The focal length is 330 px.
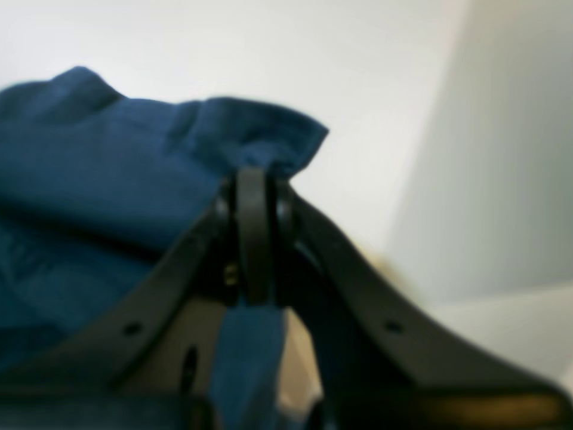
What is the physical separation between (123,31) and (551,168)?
0.301 meters

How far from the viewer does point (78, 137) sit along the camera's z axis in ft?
0.578

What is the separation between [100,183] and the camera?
0.174 metres

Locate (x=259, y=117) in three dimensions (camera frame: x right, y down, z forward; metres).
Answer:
(-0.017, -0.059, 0.198)

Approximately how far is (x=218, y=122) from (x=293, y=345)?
0.436 feet

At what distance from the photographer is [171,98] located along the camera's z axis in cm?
19.7

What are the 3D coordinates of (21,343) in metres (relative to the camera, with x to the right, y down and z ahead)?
(-0.138, 0.067, 0.160)

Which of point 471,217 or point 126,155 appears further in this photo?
point 471,217

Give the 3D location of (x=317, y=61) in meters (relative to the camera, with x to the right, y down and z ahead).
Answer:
(0.020, -0.102, 0.219)

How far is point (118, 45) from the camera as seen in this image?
19.8 cm

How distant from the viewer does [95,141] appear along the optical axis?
0.178 m

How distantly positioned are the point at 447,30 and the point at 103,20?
0.760ft

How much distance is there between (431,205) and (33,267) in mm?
239

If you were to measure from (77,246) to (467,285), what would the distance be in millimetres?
238

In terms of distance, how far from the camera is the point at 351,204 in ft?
0.694

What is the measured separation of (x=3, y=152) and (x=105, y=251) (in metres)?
0.075

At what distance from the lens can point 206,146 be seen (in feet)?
0.604

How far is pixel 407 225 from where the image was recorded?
0.216 meters

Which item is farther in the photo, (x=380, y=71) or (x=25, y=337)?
(x=380, y=71)

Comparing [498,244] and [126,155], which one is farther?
[498,244]

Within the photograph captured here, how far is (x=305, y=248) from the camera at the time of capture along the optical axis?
87 millimetres
